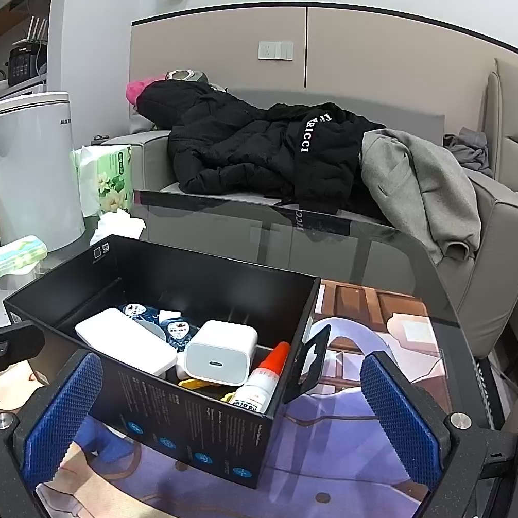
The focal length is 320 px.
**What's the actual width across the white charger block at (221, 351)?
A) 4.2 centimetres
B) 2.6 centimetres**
A)

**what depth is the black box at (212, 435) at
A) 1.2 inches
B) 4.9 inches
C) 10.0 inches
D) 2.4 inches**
B)

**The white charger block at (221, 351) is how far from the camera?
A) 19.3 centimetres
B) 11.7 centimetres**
A)

